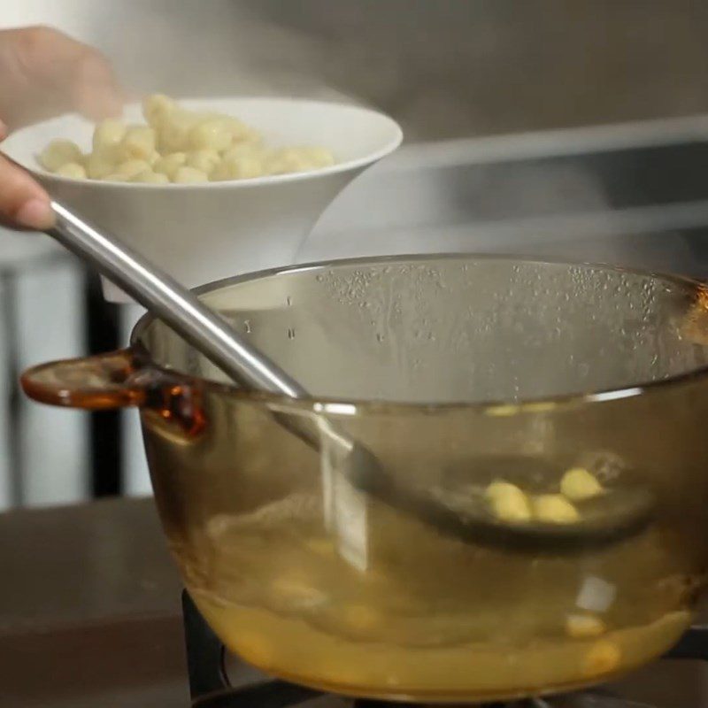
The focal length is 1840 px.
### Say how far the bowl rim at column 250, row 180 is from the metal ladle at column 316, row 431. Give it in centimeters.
26.0 cm or so.

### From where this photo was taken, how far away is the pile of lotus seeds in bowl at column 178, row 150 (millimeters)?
Depth: 928 mm.

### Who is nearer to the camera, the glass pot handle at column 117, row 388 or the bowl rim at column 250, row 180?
That's the glass pot handle.

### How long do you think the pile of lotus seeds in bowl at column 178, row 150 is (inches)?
I'd guess 5.6 in.

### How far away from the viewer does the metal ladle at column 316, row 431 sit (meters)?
It's about 0.589 m away.

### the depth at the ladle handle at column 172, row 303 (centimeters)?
The camera is 64.9 cm from the ladle handle at column 172, row 303.

